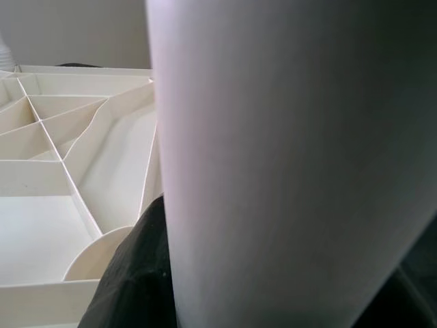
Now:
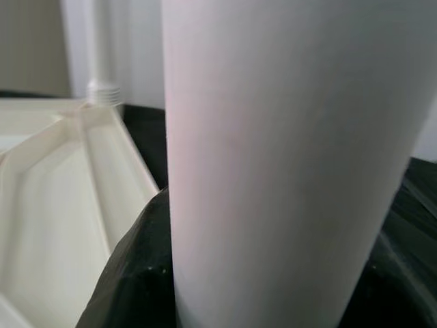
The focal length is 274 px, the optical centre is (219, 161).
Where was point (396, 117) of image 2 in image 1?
out of view
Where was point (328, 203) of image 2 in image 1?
out of view
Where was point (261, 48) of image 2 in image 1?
out of view
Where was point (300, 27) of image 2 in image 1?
out of view
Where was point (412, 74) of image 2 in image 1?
out of view
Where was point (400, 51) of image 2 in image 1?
out of view
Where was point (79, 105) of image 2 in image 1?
hidden
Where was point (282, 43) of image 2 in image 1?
out of view
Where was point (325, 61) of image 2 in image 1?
out of view
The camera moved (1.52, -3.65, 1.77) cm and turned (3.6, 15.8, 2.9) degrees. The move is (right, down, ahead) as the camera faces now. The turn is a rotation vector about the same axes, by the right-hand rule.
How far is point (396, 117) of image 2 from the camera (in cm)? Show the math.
In image 1: out of view, so can't triangulate
Estimated depth ~ 4.8 cm
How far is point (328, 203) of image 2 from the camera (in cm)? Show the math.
In image 1: out of view, so can't triangulate
Estimated depth ~ 5.2 cm
